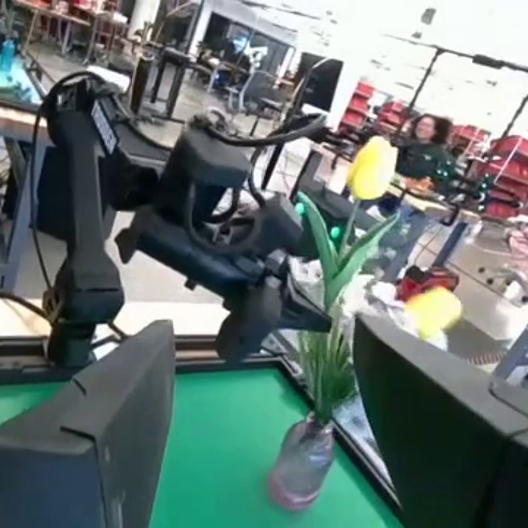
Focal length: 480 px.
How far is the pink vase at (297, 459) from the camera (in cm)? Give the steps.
Actual size: about 5.8 cm
Edges: (281, 452), (327, 473)
Size in pixels = sqrt((327 - 281)^2 + (473 - 452)^2) = 51 px
Distance = focal length * actual size / size in pixels = 480 * 5.8 / 51 = 54.6 cm
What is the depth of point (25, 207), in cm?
194.6
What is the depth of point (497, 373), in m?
3.11
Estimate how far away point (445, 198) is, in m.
3.60
